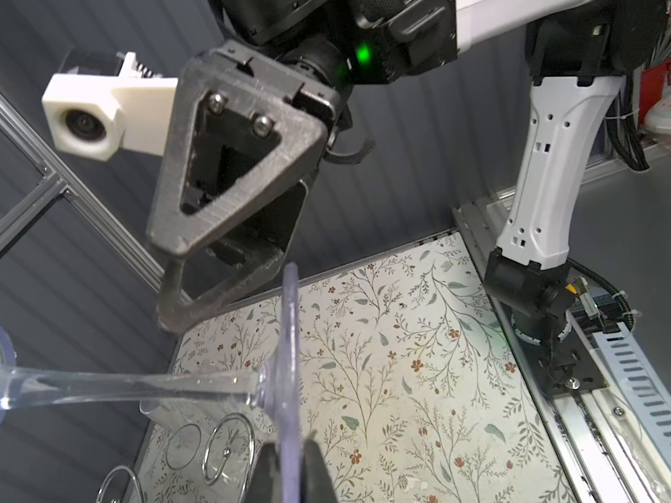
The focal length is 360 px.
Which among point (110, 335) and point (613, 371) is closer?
point (613, 371)

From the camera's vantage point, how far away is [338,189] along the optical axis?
781 millimetres

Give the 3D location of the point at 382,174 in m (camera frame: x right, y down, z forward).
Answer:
(0.090, -0.147, 0.764)

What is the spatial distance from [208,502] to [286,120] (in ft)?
2.123

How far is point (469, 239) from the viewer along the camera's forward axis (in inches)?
29.20

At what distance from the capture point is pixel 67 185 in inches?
28.46

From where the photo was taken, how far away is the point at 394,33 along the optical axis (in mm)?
227

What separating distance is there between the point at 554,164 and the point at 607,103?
63 millimetres

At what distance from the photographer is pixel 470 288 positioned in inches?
26.31

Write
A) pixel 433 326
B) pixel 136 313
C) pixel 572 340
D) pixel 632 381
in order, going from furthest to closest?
pixel 136 313
pixel 433 326
pixel 572 340
pixel 632 381

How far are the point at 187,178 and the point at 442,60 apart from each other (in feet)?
0.659

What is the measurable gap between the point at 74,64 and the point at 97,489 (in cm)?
75.6

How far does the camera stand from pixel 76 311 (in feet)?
2.248

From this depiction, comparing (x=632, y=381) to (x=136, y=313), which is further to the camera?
(x=136, y=313)

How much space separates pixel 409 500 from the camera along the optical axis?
485mm

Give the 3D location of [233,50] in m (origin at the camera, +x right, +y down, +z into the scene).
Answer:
(-0.049, -0.090, 0.170)

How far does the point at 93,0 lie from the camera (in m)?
0.546

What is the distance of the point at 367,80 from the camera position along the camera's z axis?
0.252 meters

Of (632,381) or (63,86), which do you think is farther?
(632,381)

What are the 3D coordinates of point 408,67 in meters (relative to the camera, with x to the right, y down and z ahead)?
(0.045, -0.112, 0.246)

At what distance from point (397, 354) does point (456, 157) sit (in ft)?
1.234

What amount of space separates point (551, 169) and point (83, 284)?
83.7cm

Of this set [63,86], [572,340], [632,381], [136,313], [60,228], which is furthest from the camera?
[136,313]
